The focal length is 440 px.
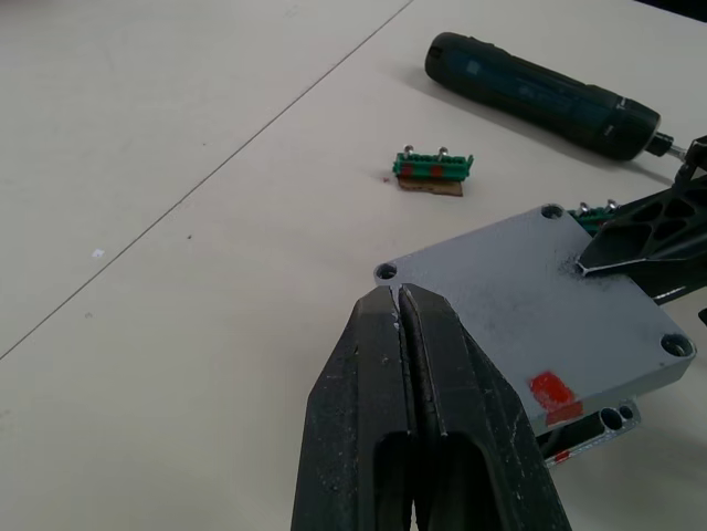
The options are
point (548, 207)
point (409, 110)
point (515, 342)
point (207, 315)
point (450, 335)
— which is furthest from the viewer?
point (409, 110)

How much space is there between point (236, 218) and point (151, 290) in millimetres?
60

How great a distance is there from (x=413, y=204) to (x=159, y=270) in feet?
0.480

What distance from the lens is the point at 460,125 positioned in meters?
0.320

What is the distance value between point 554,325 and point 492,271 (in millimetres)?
24

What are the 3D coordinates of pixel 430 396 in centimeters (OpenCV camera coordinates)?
(1.1, 1.9, 6.2)

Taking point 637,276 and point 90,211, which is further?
point 90,211

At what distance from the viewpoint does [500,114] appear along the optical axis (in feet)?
1.101

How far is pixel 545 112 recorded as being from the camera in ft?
0.970

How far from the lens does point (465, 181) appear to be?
28.1cm

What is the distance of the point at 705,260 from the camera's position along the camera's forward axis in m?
0.131

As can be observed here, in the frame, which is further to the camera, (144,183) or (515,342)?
(144,183)

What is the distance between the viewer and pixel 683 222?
132mm

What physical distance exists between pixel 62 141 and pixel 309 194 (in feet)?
0.509

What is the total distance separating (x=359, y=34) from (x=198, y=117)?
17.9 centimetres

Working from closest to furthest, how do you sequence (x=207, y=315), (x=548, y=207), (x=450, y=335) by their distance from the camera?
(x=450, y=335)
(x=548, y=207)
(x=207, y=315)

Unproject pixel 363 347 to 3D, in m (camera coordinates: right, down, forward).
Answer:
(0.002, 0.013, 0.070)

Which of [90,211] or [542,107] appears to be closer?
[90,211]

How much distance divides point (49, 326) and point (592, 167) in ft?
1.127

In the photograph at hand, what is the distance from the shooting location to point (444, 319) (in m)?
0.075

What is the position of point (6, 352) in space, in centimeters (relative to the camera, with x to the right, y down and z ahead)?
(-14.6, 3.7, 17.9)

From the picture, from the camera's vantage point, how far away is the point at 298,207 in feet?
0.820

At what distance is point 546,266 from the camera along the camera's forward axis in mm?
138
